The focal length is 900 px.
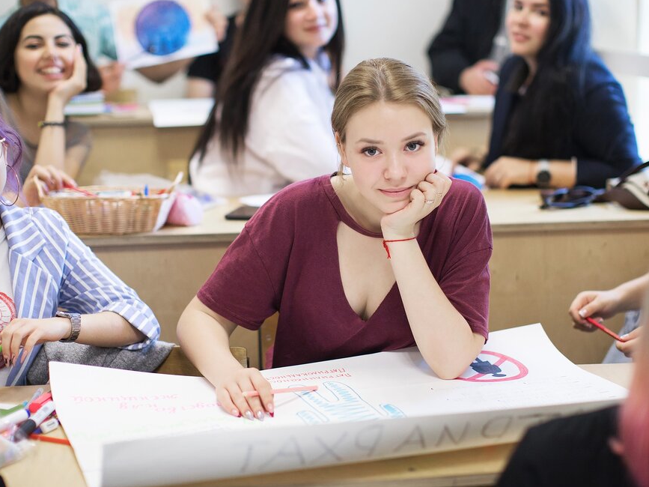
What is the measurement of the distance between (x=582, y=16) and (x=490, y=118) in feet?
2.15

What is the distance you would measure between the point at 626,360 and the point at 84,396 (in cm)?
125

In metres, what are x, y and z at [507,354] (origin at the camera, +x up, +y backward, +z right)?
(-0.17, -1.39, 0.28)

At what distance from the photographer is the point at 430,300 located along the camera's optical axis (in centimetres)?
133

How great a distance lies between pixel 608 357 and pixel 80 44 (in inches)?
73.1

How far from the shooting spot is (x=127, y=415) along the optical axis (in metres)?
1.18

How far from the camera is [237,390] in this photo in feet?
3.97

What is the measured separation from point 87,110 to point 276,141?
35.0 inches

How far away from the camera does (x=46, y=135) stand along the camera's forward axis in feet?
8.65

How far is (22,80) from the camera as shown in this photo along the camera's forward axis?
9.03 feet

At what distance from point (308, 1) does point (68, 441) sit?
1.90 meters

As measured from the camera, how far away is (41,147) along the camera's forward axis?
2.63 m

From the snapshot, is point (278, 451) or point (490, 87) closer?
point (278, 451)

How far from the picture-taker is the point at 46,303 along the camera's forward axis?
1.57 metres

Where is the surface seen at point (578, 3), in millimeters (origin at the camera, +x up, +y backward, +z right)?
(770, -2872, 815)

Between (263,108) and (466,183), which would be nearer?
(466,183)

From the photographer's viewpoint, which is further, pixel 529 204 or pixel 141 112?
pixel 141 112

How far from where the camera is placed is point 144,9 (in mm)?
3530

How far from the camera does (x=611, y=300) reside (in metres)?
1.65

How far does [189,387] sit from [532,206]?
152 centimetres

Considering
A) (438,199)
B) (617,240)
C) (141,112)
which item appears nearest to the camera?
(438,199)

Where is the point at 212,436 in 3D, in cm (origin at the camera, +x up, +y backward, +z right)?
(-21, -98, -12)

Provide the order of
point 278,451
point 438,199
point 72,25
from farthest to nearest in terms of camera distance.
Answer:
point 72,25 → point 438,199 → point 278,451
